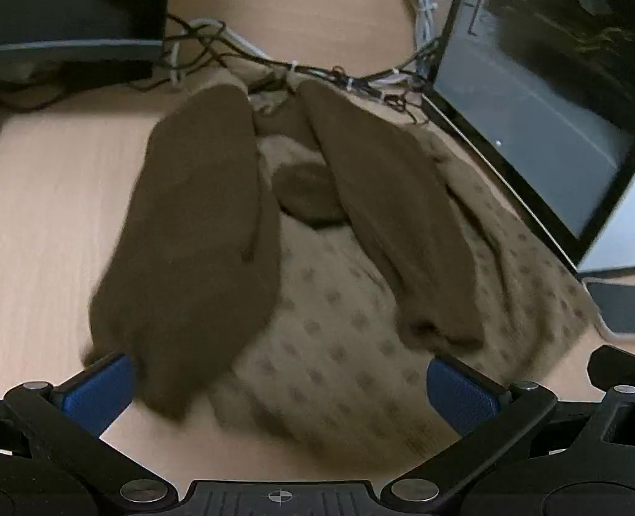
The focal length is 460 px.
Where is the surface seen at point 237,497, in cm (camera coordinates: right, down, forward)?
(-1.1, 3.5, 6.0)

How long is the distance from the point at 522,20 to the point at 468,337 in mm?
367

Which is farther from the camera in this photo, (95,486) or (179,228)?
(179,228)

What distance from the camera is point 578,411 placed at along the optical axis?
0.281 ft

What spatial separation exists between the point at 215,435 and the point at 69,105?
41.5cm

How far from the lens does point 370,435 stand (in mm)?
244

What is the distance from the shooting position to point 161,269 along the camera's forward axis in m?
0.254

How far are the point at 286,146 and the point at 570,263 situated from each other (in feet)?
0.958

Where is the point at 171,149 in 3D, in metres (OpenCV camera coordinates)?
(-0.112, -0.084, 0.335)

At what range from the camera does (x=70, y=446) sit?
0.224 ft

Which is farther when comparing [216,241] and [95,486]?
[216,241]

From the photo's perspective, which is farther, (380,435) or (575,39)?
(575,39)

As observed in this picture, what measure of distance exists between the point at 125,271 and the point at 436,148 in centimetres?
32.8

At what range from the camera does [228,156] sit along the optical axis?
0.338 meters

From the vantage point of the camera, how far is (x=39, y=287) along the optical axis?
27.0cm

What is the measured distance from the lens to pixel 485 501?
5.9 cm

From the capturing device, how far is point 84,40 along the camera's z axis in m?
0.340

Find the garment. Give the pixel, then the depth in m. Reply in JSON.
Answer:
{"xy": [339, 351], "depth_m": 0.278}
